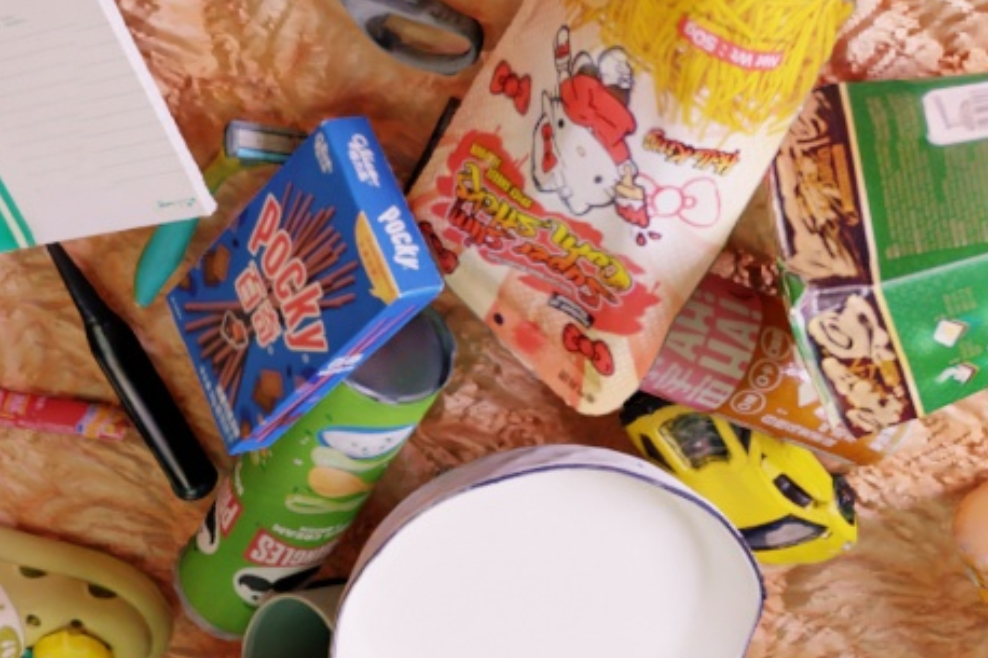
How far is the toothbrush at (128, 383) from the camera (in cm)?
98.8
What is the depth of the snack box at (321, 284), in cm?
87.0
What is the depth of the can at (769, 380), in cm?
85.2
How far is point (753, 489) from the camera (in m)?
0.917
